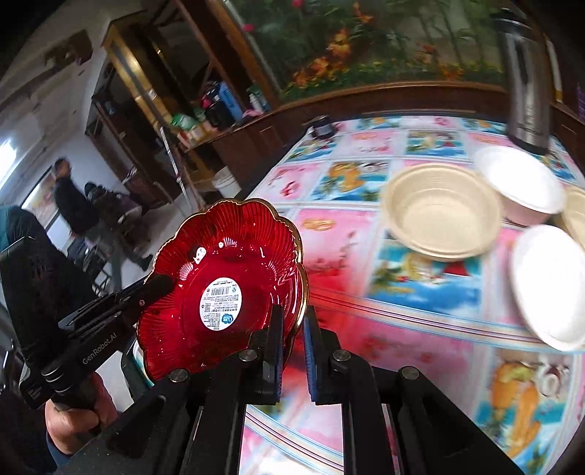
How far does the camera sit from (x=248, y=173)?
171.4cm

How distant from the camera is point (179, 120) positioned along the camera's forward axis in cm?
156.7

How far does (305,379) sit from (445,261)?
0.177 meters

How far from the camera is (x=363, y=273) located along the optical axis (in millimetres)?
241

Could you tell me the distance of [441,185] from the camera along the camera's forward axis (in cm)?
23.4

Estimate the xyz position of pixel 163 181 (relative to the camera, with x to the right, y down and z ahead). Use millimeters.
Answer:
(-2113, -1187, 3216)

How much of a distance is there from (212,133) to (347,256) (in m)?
1.852

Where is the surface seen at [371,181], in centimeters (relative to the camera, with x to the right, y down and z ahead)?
(13.5, -11.7, 34.0)

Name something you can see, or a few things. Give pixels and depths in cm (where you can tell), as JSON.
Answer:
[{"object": "steel kettle", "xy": [527, 77]}, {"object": "table", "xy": [366, 329], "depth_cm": 19.8}, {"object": "beige bowl", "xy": [441, 210], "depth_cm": 24.3}]

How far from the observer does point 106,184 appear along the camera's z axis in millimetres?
3132

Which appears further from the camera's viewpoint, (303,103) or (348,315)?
(303,103)

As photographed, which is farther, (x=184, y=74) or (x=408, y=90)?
(x=184, y=74)

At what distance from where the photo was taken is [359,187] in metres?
0.341

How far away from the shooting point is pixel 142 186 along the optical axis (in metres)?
3.221

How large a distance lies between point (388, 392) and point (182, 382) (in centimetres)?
7.2

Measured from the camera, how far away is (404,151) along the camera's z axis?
1.183 ft

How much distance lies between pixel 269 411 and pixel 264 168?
0.534 metres

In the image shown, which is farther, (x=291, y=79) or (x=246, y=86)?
(x=246, y=86)
